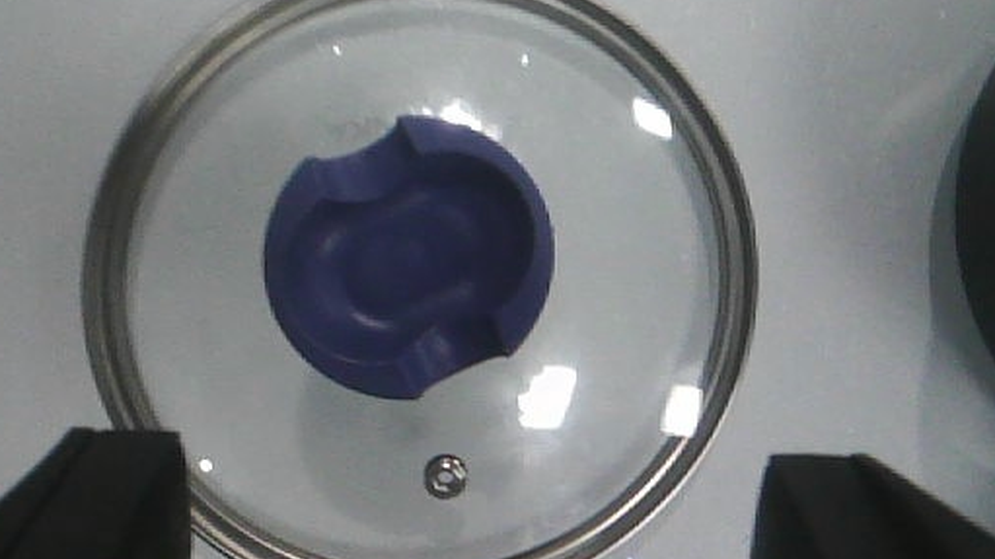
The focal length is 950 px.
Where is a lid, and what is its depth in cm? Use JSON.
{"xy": [421, 265], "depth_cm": 21.0}
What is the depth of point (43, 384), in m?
0.259
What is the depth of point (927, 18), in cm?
26.4
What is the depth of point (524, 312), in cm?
20.3
